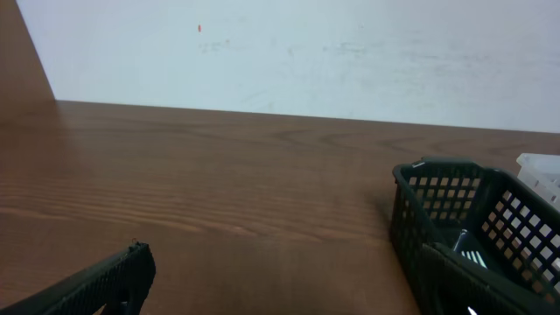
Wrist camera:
* **the white basket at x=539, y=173 offset from the jaw tips along pointing direction (centimetres):** 18.9
* **lateral correction for the white basket (centimetres):** 27.2 right
